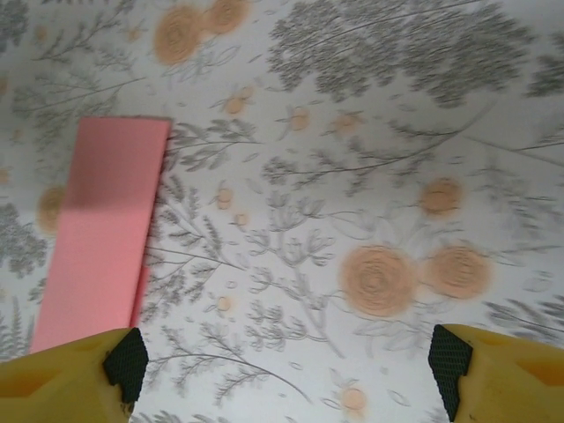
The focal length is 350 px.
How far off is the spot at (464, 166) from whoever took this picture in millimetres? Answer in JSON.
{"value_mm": 177}
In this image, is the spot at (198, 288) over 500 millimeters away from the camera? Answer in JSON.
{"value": false}
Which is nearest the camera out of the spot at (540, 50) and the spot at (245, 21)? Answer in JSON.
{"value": "spot at (540, 50)"}
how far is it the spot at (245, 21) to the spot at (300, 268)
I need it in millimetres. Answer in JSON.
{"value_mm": 168}
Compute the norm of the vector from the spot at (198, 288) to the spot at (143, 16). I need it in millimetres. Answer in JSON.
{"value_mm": 212}
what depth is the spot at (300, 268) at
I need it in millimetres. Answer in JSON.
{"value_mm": 204}
